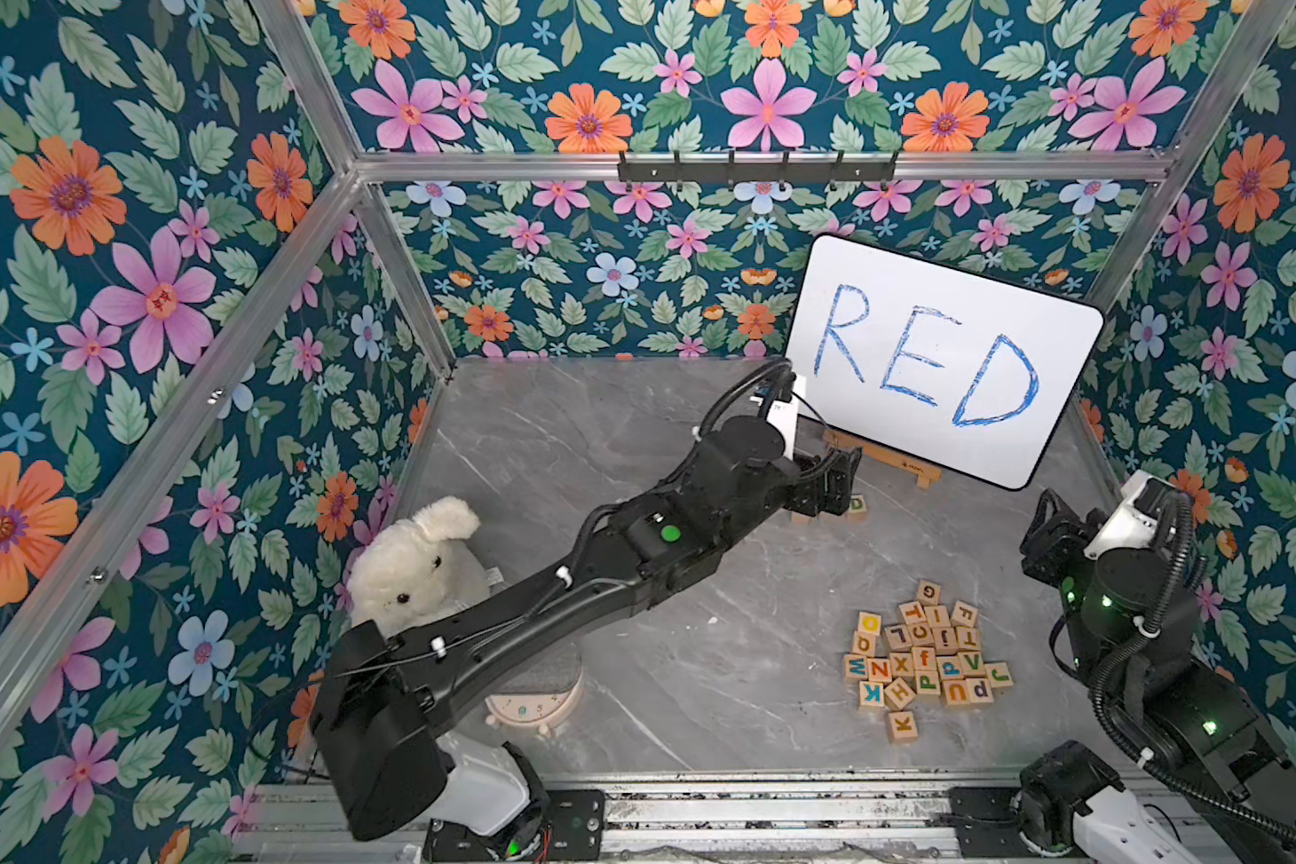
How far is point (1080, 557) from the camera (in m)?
0.600
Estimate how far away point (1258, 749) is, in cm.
46.7
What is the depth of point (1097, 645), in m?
0.532
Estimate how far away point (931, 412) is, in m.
0.991
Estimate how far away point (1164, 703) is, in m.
0.489
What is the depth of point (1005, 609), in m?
0.929
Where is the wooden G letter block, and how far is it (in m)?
(928, 593), 0.906 m
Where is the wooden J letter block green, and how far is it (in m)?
(999, 676), 0.839 m
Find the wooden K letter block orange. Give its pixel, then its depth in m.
(901, 721), 0.801 m
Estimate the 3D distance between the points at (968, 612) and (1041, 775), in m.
0.244
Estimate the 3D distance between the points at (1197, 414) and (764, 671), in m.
0.725
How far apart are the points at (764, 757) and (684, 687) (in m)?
0.133
